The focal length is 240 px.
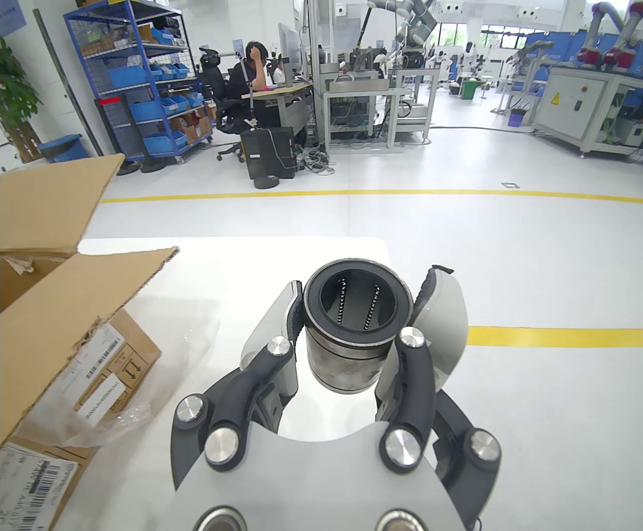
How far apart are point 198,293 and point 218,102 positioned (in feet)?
10.52

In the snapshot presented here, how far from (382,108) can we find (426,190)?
237.2cm

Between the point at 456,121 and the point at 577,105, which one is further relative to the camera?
the point at 456,121

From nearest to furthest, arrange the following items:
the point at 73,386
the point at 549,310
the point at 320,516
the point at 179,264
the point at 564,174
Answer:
the point at 320,516 < the point at 73,386 < the point at 179,264 < the point at 549,310 < the point at 564,174

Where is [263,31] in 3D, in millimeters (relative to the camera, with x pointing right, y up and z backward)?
(-1009, 4278, -4339)

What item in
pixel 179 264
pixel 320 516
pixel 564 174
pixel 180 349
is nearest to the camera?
pixel 320 516

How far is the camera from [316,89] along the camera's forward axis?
3226mm

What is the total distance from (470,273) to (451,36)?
6.20m

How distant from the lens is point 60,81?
2428 millimetres

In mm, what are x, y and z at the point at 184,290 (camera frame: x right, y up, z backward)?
(-220, -48, -401)

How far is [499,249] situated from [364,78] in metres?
2.94

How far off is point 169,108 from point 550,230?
4.05 m

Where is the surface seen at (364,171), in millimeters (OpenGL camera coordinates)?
(465, 903, -2464)

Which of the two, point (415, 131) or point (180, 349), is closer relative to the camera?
point (180, 349)

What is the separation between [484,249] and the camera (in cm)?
138.9

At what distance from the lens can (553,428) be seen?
2.357 feet

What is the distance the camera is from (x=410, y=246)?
1.46m

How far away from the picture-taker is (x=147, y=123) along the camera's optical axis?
3123mm

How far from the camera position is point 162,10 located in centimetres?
255.0

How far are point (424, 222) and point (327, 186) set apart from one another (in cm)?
97.6

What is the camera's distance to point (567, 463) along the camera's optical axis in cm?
64.4

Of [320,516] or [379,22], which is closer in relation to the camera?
[320,516]

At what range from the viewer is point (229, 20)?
428.2 cm
